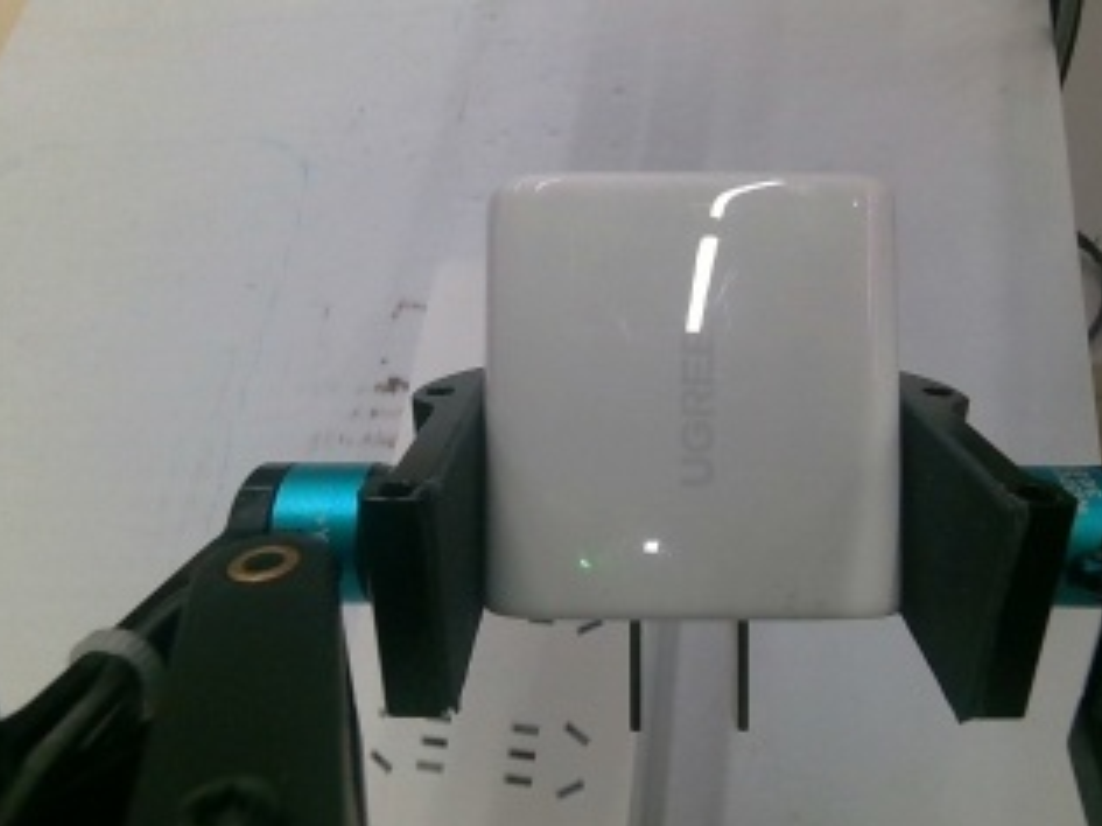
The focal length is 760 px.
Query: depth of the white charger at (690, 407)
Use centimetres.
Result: I'd say 9.4 centimetres.
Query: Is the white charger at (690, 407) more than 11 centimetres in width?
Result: No
